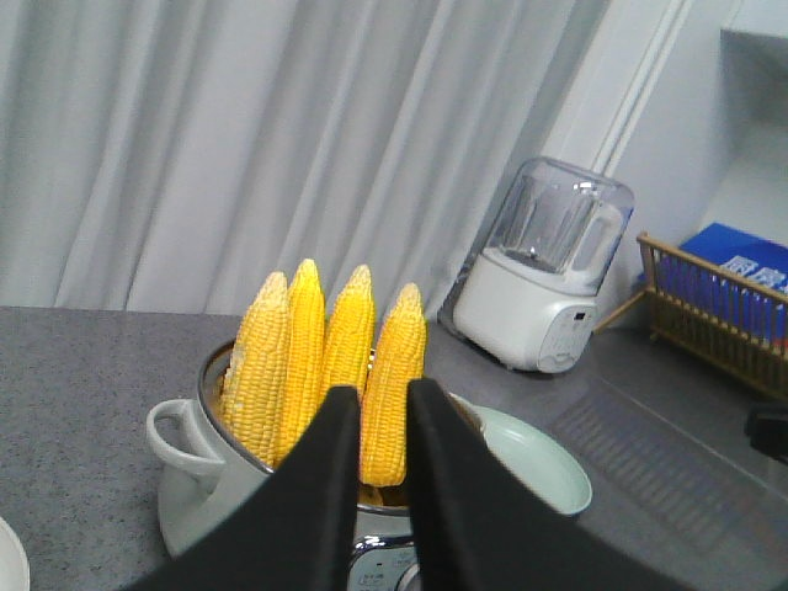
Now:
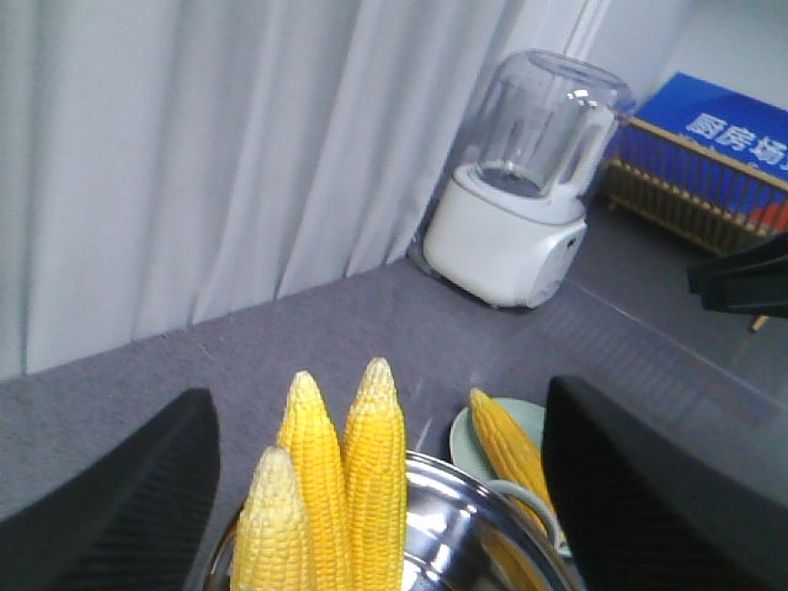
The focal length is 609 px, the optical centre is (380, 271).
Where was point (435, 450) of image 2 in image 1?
hidden
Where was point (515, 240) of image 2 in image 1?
[528, 304]
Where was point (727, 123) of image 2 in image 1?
[759, 265]
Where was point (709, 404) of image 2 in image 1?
[706, 478]
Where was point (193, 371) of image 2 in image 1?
hidden
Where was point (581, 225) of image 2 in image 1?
[592, 304]
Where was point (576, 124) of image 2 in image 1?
[585, 216]
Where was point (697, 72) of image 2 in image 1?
[732, 222]
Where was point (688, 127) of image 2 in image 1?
[721, 266]
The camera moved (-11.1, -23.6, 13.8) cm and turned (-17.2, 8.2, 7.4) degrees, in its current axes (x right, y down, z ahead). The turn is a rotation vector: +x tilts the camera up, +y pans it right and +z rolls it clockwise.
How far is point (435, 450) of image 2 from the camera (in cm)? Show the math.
Same point in image 1: hidden, so can't triangulate
Depth by eye ≈ 66.3 cm
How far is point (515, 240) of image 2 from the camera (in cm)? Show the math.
Same point in image 1: (528, 304)
Lens distortion: small
With the camera's turn undone = (528, 304) rotated by (17.2, -8.2, -7.4) degrees = (432, 106)
Disparity in y = 106 - 240 = -134 px
Pixels from centre = 106 - 271 = -165 px
Depth = (focal length * move down - pixels from centre * move ahead) / disparity = (609 * (-23.6) - (-165) * 13.8) / (-134) = (-14372.4 - (-2277)) / (-134) = -12095.4 / (-134) = 90.3 cm
